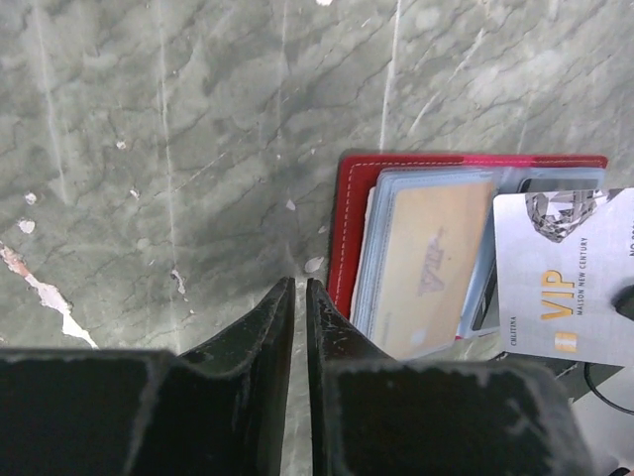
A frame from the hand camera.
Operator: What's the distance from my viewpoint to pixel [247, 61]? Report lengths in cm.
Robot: 11.6 cm.
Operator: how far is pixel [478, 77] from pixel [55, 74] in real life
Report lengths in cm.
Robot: 14.4 cm.
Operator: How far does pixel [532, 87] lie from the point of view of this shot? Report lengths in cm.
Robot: 16.6 cm.
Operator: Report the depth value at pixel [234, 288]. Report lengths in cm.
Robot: 14.9 cm.
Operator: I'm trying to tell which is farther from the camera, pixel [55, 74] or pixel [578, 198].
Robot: Pixel [578, 198].
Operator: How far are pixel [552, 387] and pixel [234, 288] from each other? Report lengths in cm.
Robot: 12.5 cm.
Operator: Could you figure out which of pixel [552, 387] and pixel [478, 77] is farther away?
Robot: Pixel [478, 77].
